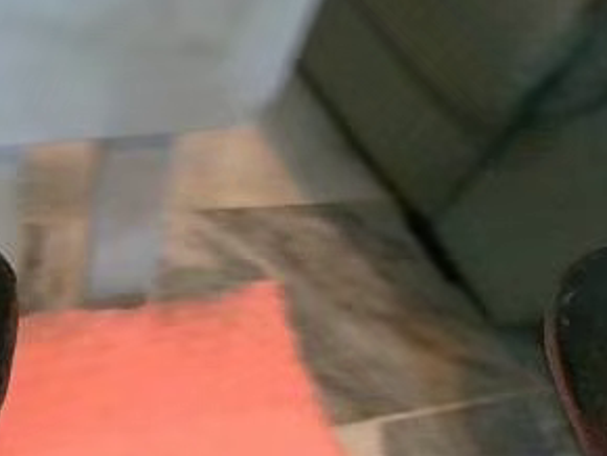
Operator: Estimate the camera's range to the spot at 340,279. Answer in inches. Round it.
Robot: Somewhere near 41 inches.
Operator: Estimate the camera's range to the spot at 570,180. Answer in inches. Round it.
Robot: Somewhere near 36 inches.
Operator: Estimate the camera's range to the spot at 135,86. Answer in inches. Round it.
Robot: Somewhere near 16 inches.
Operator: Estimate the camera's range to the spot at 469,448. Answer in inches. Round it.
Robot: Somewhere near 38 inches.
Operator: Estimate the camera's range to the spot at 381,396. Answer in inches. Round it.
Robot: Somewhere near 38 inches.
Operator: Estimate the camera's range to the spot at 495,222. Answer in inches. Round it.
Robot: Somewhere near 39 inches.
